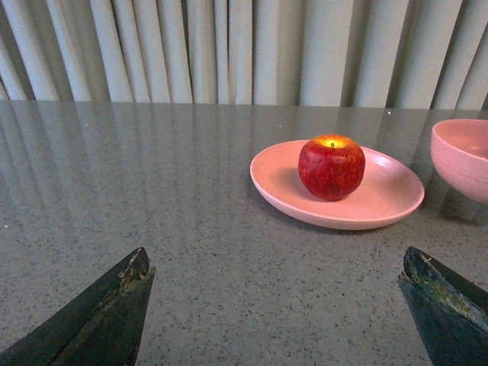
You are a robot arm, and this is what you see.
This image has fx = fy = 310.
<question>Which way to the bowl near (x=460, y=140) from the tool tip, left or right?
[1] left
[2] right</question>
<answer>[2]</answer>
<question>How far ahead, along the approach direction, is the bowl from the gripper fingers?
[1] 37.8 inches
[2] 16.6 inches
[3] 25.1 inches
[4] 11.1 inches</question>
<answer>[4]</answer>
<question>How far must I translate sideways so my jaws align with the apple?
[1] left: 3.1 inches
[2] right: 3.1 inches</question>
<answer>[2]</answer>
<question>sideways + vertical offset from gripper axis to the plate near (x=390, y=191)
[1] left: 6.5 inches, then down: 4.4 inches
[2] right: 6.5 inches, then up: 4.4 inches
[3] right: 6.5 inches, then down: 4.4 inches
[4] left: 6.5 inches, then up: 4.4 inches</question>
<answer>[3]</answer>
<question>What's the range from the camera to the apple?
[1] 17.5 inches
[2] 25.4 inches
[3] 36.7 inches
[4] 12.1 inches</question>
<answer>[4]</answer>
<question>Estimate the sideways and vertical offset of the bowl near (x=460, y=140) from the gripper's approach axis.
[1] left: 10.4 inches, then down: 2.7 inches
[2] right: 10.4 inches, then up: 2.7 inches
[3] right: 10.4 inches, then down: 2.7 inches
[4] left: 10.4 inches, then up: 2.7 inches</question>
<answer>[3]</answer>
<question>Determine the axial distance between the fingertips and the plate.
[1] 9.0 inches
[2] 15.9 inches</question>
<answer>[1]</answer>
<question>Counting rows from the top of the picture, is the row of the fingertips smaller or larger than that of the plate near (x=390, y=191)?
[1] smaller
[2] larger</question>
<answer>[2]</answer>
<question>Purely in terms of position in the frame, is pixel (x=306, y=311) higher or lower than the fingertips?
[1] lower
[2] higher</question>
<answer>[1]</answer>
